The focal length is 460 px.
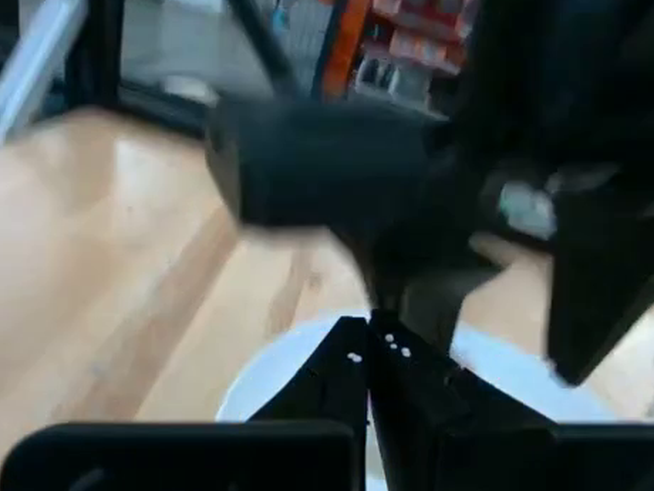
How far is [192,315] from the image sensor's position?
0.712ft

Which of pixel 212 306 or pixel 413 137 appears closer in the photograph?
pixel 413 137

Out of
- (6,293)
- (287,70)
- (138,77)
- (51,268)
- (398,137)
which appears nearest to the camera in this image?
(398,137)

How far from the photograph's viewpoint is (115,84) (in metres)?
0.390

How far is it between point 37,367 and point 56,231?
0.095 m

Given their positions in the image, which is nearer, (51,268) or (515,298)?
(51,268)

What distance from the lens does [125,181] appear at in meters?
0.303

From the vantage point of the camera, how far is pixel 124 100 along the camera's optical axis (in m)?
0.390

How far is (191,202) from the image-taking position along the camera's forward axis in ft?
1.002

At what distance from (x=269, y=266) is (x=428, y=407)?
0.215m

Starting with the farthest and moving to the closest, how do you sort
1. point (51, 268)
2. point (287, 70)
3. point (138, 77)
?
point (138, 77)
point (287, 70)
point (51, 268)

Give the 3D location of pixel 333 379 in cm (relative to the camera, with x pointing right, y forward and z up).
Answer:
(0.1, 6.9, -2.0)

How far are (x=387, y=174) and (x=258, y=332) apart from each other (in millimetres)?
151

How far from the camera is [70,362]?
17.5 centimetres

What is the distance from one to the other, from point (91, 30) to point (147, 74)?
0.316 feet

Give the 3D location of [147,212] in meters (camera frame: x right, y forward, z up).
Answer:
(-0.110, 0.280, 0.020)

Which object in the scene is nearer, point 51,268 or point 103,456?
point 103,456

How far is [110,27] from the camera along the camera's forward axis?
1.177ft

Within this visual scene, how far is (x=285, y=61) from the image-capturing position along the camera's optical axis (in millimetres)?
359

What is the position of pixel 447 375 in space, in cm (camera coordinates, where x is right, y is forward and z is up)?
(1.8, 7.0, -2.0)

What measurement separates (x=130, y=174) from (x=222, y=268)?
11.3cm

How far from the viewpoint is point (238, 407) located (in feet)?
0.522
